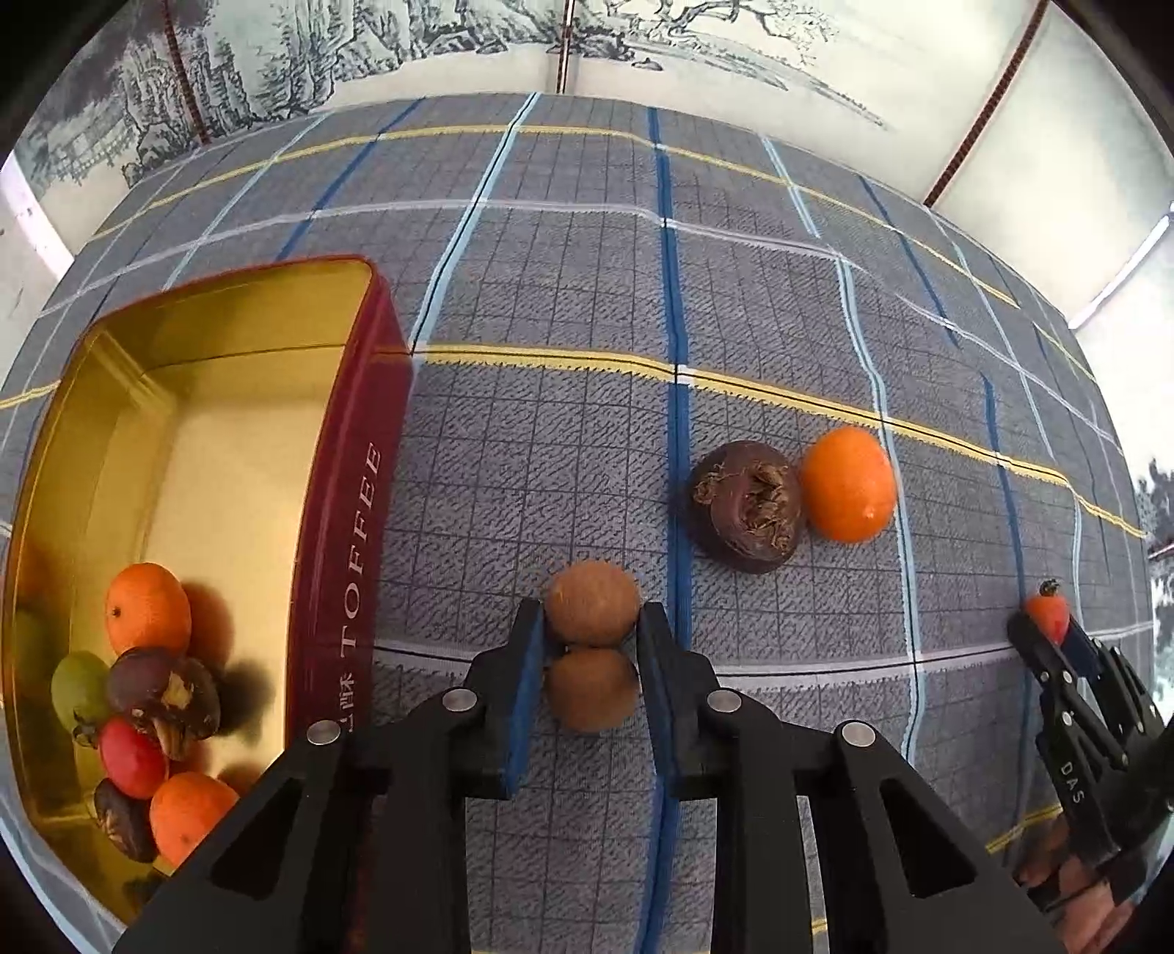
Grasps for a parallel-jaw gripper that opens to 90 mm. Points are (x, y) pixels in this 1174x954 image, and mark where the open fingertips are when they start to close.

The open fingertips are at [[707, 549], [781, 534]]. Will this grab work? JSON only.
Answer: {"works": false, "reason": "too_narrow"}

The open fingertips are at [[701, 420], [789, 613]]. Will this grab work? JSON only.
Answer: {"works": true}

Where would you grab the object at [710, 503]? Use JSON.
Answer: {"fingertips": [[678, 441], [793, 594]]}

